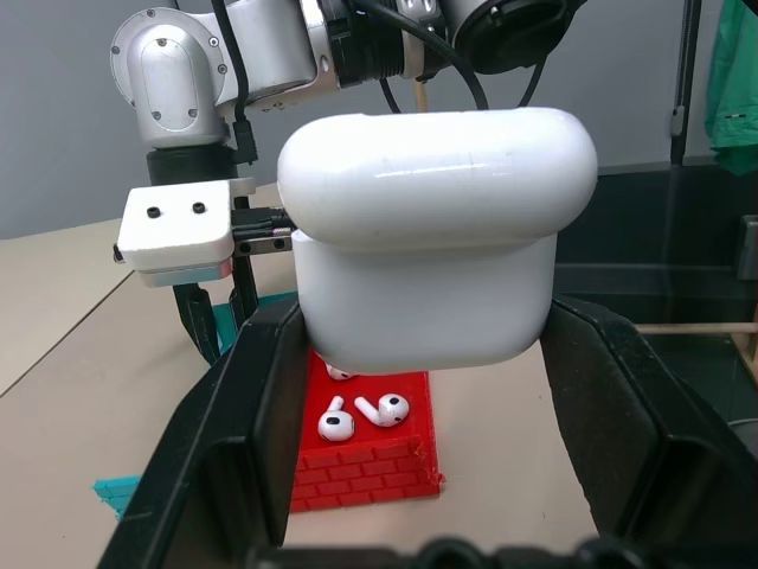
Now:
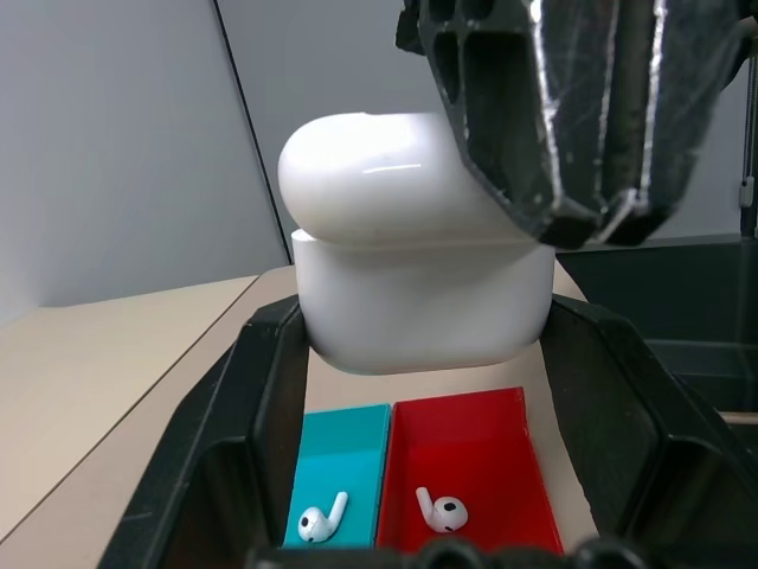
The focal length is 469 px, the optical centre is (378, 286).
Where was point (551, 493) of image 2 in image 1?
hidden
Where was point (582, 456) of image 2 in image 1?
on the gripper
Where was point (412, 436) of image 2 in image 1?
hidden
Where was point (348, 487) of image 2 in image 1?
hidden
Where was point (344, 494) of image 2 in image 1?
hidden
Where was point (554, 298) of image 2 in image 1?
on the gripper
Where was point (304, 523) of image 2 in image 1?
hidden
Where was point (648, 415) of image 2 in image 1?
on the gripper
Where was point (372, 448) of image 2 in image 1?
hidden
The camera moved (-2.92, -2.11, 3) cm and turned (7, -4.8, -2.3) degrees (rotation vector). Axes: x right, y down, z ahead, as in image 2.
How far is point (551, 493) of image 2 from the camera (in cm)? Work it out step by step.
Match in image 1: hidden, so can't triangulate
Depth by eye ≈ 23.1 cm
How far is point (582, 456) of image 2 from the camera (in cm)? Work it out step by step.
Match in image 1: it moves with the camera, so can't triangulate
Depth by eye ≈ 7.6 cm
